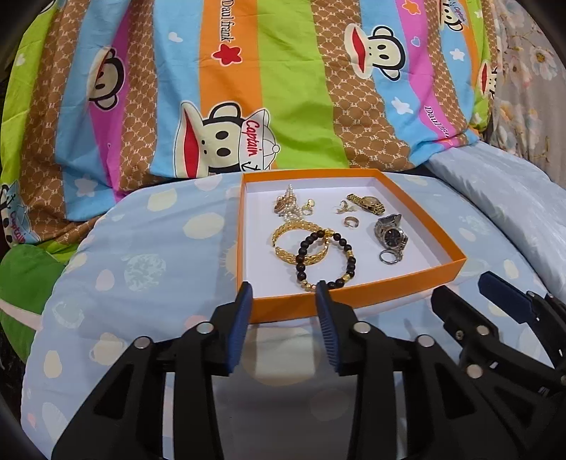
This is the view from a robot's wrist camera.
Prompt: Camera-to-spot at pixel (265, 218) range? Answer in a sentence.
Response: The estimated depth of the spot at pixel (265, 218) from the camera is 25.5 cm.

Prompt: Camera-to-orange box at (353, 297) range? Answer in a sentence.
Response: The estimated depth of the orange box at (353, 297) from the camera is 14.5 cm.

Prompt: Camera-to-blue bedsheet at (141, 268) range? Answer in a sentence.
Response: The estimated depth of the blue bedsheet at (141, 268) from the camera is 19.1 cm.

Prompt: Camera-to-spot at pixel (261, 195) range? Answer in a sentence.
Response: The estimated depth of the spot at pixel (261, 195) from the camera is 29.8 cm.

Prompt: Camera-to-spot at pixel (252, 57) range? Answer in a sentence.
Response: The estimated depth of the spot at pixel (252, 57) from the camera is 37.1 cm.

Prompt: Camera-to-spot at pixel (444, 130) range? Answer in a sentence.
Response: The estimated depth of the spot at pixel (444, 130) from the camera is 42.5 cm.

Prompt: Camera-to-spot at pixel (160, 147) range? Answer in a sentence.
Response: The distance between the lens and the spot at pixel (160, 147) is 38.6 cm.

